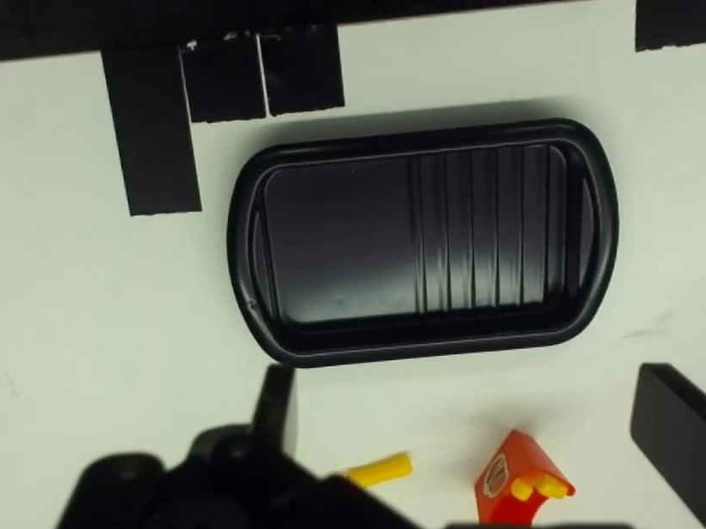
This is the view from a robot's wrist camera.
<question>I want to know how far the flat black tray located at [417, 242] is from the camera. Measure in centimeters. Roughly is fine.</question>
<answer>About 44cm.</answer>
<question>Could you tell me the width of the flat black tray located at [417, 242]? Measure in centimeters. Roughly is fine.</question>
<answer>About 15cm.</answer>
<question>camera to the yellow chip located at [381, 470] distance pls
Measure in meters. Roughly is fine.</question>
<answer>About 0.50m.</answer>
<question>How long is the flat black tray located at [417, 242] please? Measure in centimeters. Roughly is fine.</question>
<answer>About 26cm.</answer>
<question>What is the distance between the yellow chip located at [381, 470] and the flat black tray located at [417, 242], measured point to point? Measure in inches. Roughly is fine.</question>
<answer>About 7in.</answer>
